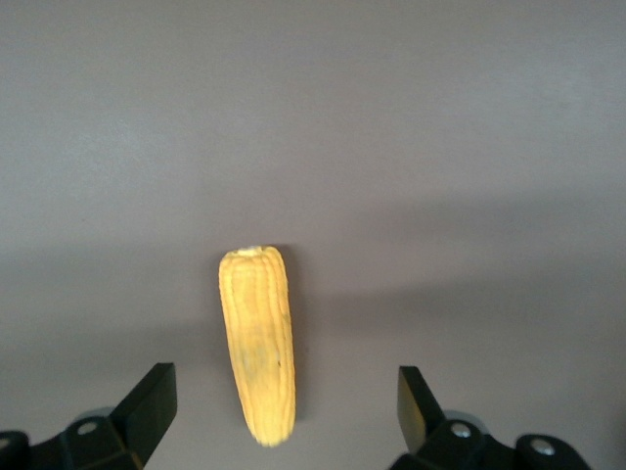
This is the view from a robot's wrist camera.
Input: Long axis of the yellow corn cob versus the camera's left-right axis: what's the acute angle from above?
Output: 85°
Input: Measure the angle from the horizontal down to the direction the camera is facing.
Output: 80°
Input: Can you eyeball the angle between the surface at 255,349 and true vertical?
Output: 84°
